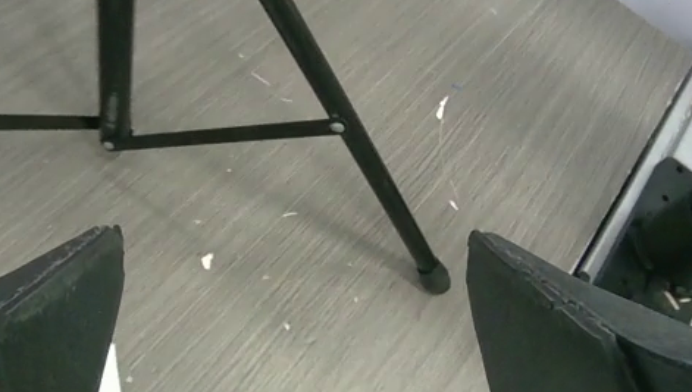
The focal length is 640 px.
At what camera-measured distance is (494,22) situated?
586mm

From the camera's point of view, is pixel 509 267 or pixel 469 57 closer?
pixel 509 267

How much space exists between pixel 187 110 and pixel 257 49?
84 millimetres

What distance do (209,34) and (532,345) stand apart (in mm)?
416

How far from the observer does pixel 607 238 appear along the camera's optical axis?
1.613ft

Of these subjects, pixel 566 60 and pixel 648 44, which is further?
pixel 648 44

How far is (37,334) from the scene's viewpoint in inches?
3.91

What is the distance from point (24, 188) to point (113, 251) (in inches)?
10.61

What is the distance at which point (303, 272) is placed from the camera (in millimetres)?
402

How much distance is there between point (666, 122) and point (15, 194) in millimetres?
537

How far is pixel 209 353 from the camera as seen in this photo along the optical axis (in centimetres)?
35.8

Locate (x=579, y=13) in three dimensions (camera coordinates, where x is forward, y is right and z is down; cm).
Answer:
(63.4, 22.9, -18.0)

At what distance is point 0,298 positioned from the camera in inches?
3.74

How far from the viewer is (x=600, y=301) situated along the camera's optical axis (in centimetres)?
10.1

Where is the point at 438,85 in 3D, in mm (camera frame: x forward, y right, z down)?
(521, 74, -90)

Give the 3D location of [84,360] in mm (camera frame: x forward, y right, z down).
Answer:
(122, -52, 32)

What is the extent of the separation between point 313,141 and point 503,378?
0.342 meters

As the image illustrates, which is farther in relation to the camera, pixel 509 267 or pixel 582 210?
pixel 582 210

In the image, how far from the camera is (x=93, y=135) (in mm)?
402

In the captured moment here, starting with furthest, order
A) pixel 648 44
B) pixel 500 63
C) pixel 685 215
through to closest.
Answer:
1. pixel 648 44
2. pixel 500 63
3. pixel 685 215

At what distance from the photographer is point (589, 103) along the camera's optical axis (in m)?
0.570

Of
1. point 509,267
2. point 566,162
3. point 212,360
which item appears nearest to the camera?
point 509,267

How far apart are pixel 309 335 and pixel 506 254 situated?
27.3cm
